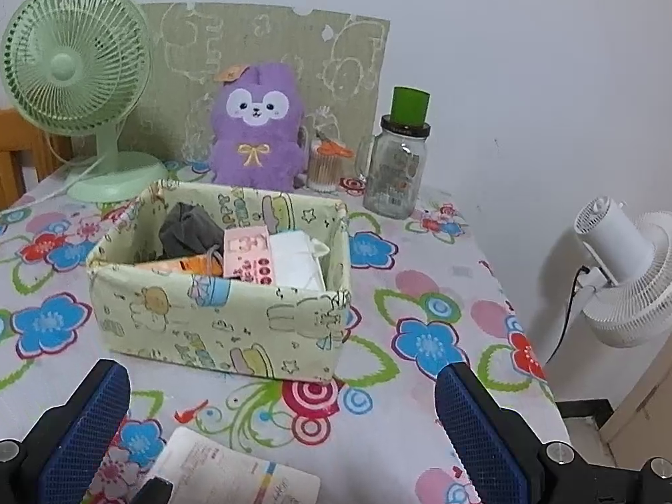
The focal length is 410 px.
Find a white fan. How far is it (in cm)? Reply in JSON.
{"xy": [631, 277], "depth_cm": 53.7}
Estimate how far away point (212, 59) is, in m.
0.621
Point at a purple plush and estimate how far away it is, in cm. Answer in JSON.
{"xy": [259, 129], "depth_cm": 56.7}
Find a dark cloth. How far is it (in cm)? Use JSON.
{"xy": [187, 223], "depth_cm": 34.5}
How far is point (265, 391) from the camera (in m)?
0.319
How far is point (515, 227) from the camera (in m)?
0.733
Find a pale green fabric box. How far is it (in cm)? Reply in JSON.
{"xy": [218, 323], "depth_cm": 29.0}
